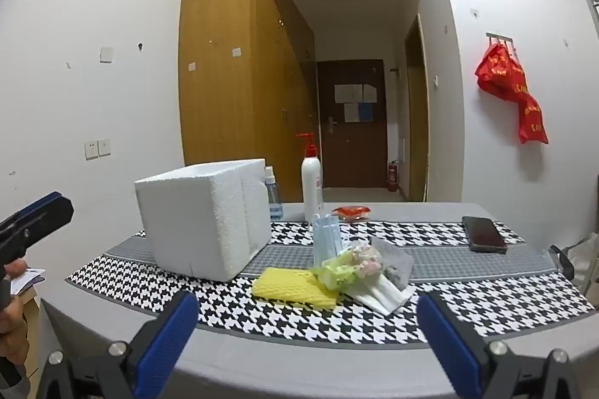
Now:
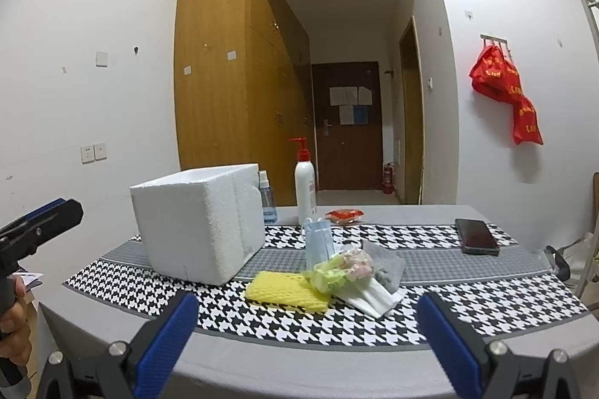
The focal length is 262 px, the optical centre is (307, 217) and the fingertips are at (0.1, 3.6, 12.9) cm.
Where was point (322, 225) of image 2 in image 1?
[330, 221]
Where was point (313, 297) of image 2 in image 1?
[321, 294]
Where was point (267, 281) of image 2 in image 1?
[274, 278]
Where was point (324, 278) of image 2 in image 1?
[333, 275]
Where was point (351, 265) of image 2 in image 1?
[360, 261]
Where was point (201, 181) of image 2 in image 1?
[207, 176]
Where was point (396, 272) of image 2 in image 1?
[405, 269]
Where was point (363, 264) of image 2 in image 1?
[372, 260]
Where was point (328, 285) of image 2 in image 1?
[337, 281]
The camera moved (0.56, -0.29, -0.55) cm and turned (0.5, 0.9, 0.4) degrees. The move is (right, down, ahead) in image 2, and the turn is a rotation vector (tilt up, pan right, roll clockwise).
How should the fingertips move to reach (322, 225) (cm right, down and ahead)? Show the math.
In image 1: (330, 221)
Lens distortion: small
Corrected for the turn = (330, 221) rotated by (-0.5, -0.9, -0.4) degrees = (326, 223)
Parallax in x = 326 - 322 = 4 px, too small to triangulate
Depth by eye: about 38.4 cm
Right of the camera = (x - centre x) * depth / focal length = (322 - 307) * 38.4 / 262 = 2.2 cm
Down from the camera = (y - centre y) * depth / focal length = (225 - 217) * 38.4 / 262 = 1.2 cm
Offset = (right, down, depth) - fingertips = (2.2, 1.2, 38.4) - (0.1, 3.6, 12.9) = (2.1, -2.4, 25.5) cm
If I closed now, would that point be between the fingertips? no
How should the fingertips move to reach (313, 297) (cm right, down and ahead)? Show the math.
In image 1: (321, 294)
Lens distortion: small
Corrected for the turn = (321, 294) rotated by (-0.5, -0.9, -0.4) degrees = (317, 296)
Parallax in x = 317 - 313 = 4 px, too small to triangulate
Depth by eye: about 32.0 cm
Right of the camera: about 0.7 cm
Down from the camera: about 10.2 cm
Offset = (right, down, depth) - fingertips = (0.7, 10.2, 32.0) - (0.1, 3.6, 12.9) = (0.6, 6.6, 19.1) cm
If I closed now, would that point be between the fingertips? no
